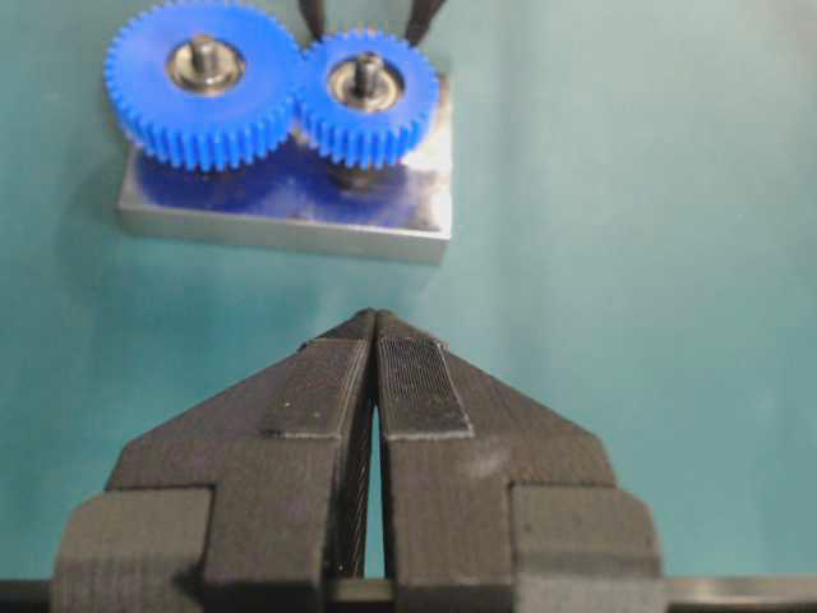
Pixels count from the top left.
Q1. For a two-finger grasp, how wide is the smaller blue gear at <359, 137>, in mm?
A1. roughly 52 millimeters

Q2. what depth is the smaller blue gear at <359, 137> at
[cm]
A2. roughly 30.6 centimeters

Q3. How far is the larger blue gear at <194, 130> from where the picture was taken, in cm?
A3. roughly 29.2 centimeters

